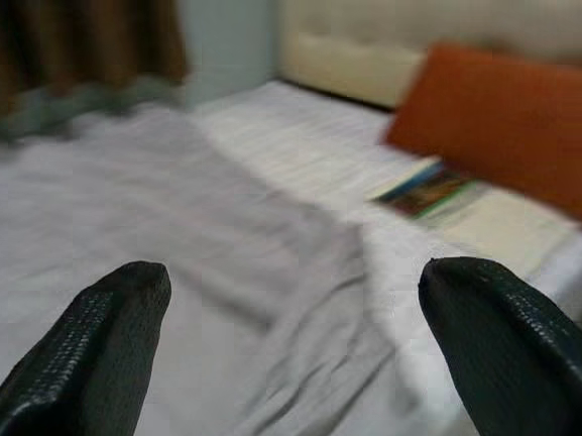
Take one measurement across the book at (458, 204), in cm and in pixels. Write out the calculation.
Physical span ≈ 28.0 cm
Endpoints: (401, 177), (553, 250)
Span in the image = √((553 − 401)² + (250 − 177)²) = 169 px
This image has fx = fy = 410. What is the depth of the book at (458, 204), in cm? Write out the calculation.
Depth = focal length × physical span / span in the image = 410 × 28.0 / 169 = 67.9 cm
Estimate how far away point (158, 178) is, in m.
0.76
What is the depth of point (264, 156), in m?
0.87
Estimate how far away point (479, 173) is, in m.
0.78
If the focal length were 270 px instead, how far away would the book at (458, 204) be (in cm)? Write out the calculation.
Depth = focal length × physical span / span in the image = 270 × 28.0 / 169 = 44.7 cm
